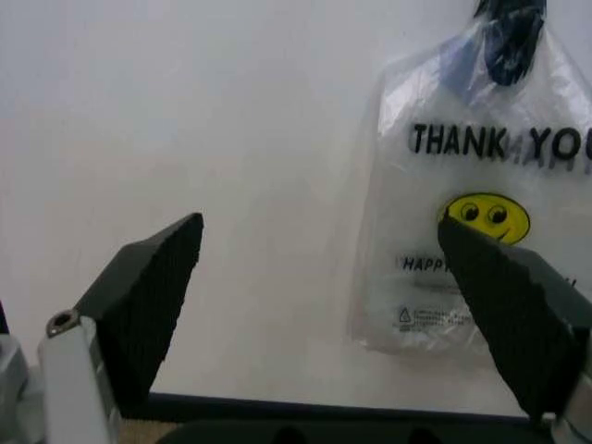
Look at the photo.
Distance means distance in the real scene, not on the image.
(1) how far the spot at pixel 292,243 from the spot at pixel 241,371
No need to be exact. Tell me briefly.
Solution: approx 22 cm
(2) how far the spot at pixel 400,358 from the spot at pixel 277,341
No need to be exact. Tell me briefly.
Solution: approx 23 cm
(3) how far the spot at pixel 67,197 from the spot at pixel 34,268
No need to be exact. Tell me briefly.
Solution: approx 13 cm
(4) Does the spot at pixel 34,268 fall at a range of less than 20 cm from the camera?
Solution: No.
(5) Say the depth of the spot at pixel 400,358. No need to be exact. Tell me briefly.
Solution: 55 cm.
